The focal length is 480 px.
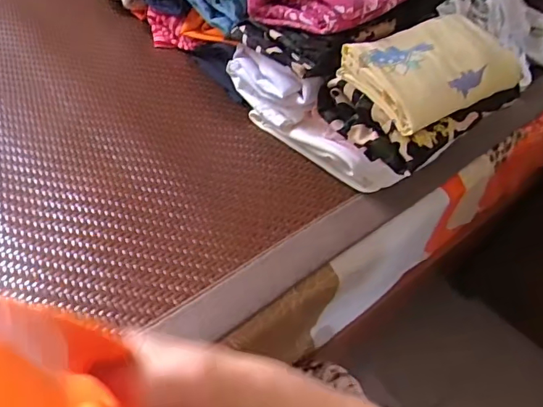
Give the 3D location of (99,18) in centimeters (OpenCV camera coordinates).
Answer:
(-28.5, -30.7, 75.2)

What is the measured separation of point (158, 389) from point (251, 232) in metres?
0.237

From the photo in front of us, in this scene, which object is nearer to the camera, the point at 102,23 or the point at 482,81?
the point at 482,81

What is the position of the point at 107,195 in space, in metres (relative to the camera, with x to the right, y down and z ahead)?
(-0.172, -0.008, 0.477)

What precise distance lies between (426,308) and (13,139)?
1.221 meters

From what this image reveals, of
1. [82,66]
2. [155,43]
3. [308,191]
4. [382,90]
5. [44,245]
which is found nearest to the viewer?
[44,245]

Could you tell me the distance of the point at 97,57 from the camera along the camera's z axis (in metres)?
0.670

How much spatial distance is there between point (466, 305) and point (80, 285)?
1120 mm

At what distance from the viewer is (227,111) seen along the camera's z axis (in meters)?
0.622

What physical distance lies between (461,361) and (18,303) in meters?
1.436

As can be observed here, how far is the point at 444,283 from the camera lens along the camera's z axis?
52.25 inches

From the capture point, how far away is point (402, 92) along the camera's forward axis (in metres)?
0.478

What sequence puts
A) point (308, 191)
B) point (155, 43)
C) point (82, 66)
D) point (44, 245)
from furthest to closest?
point (155, 43) → point (82, 66) → point (308, 191) → point (44, 245)

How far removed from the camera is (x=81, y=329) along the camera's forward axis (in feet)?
0.760

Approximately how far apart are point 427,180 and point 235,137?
0.228 metres

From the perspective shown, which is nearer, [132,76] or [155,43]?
[132,76]

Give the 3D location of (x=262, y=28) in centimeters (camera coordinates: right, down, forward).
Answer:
(-1.3, -20.2, 55.9)

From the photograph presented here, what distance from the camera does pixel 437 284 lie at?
135.0 cm

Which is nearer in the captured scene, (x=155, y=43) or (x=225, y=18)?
(x=225, y=18)

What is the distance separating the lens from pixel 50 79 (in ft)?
1.992

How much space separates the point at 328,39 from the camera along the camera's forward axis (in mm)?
519

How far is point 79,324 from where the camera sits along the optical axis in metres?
0.230

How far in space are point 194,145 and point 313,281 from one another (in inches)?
8.41
